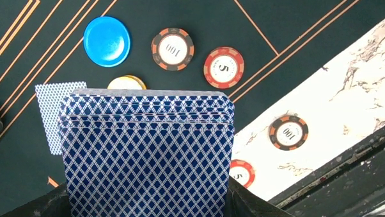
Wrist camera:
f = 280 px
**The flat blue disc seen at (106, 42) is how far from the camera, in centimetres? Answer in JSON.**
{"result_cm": 28.7}

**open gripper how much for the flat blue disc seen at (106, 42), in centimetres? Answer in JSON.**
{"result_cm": 5.0}

